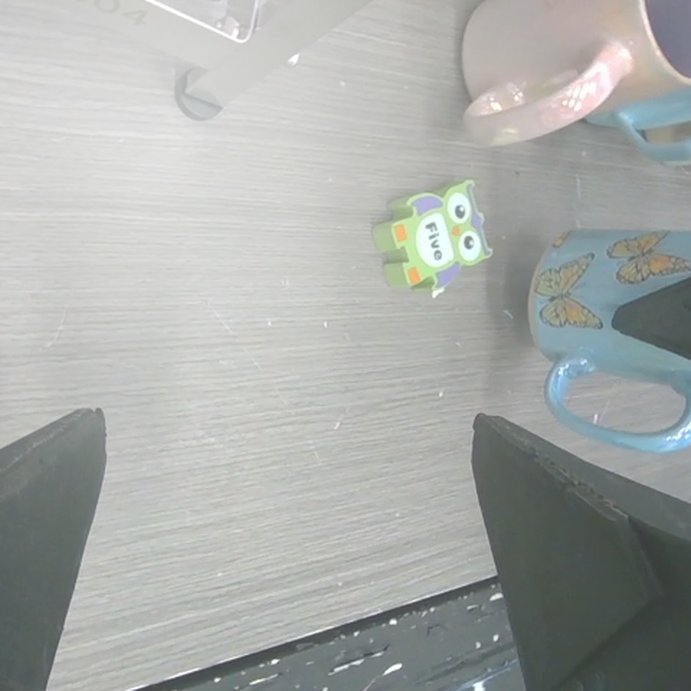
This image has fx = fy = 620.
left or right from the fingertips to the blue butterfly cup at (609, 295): right
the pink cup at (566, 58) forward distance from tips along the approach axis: 23.5 cm
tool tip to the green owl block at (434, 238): 23.2 cm
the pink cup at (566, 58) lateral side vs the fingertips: right
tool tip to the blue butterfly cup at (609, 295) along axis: 15.0 cm
